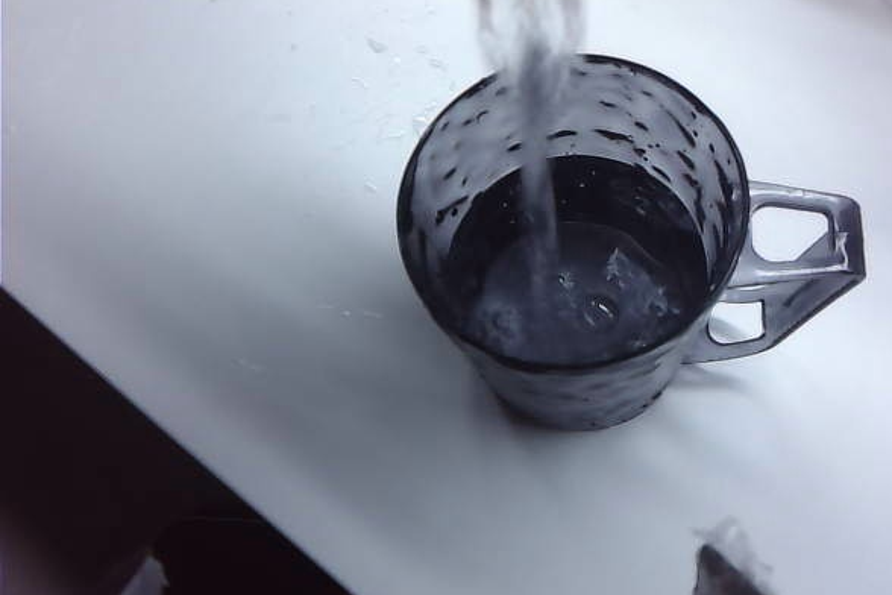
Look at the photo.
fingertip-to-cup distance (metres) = 0.121
